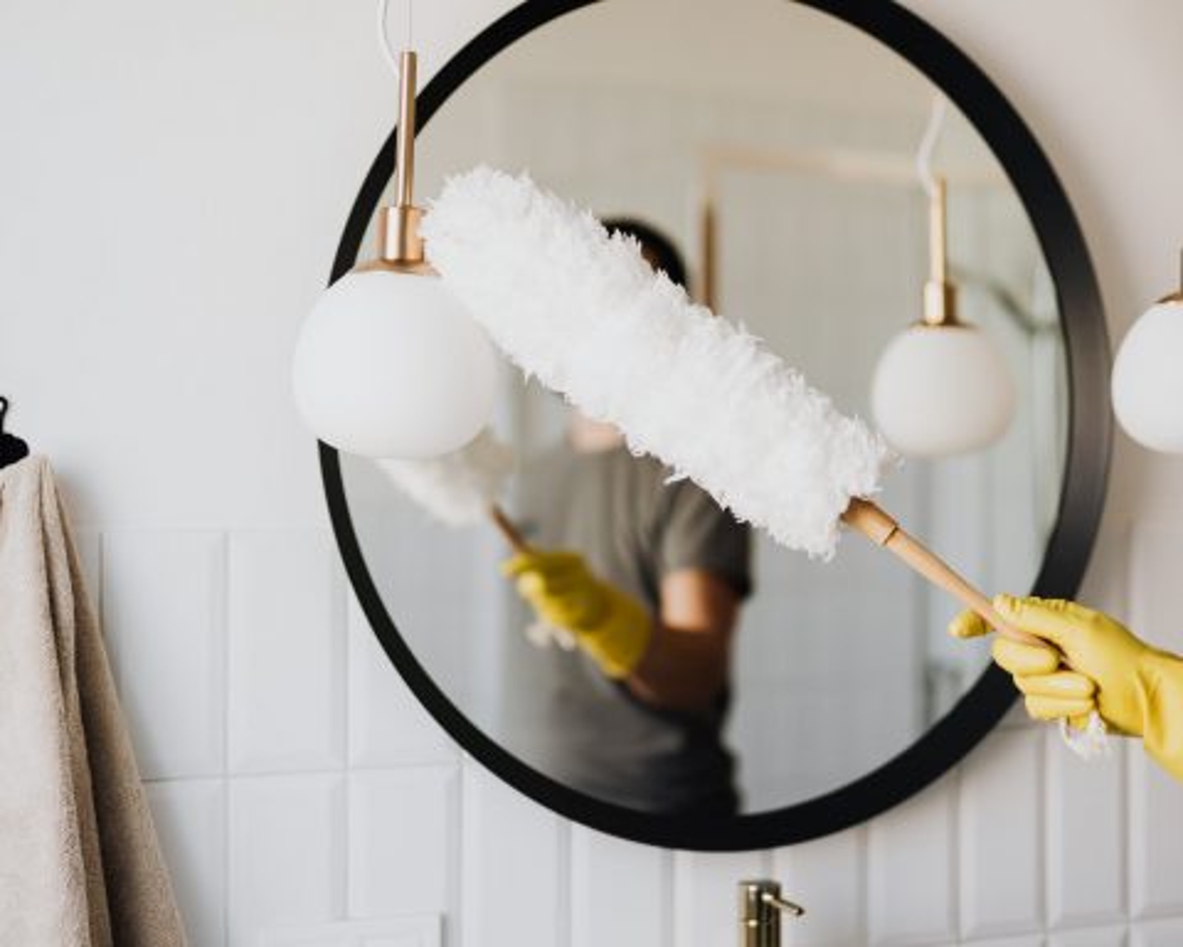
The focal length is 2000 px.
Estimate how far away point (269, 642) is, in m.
1.659
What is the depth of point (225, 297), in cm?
165.3
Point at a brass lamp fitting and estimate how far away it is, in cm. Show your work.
Position in the image: (402, 210)
Opposite edges: (398, 272), (407, 50)
Apparent size = √((407 - 398)² + (272 - 50)²) = 222 px
Real size ≈ 16.0 cm
Depth = focal length · real size / apparent size = 2000 · 16.0 / 222 = 144.1 cm
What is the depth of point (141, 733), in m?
1.628
